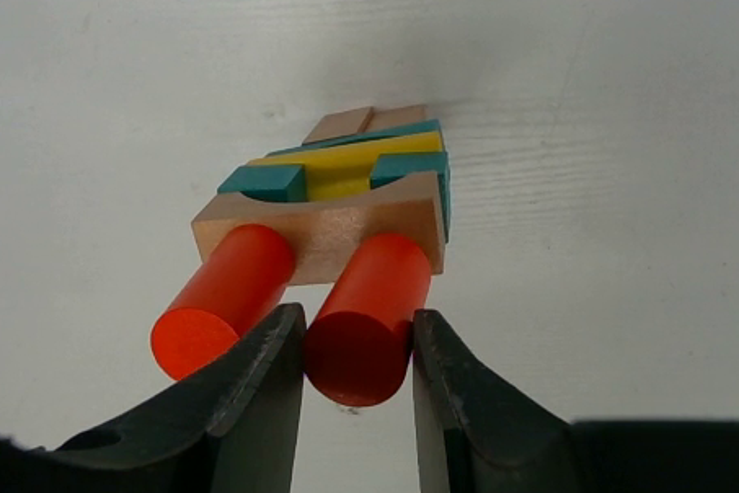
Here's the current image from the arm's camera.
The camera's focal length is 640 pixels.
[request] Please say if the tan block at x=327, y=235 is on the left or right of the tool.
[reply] Left.
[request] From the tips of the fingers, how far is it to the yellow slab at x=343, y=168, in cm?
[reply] About 9.5 centimetres.
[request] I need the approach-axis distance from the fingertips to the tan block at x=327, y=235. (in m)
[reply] About 0.040 metres.
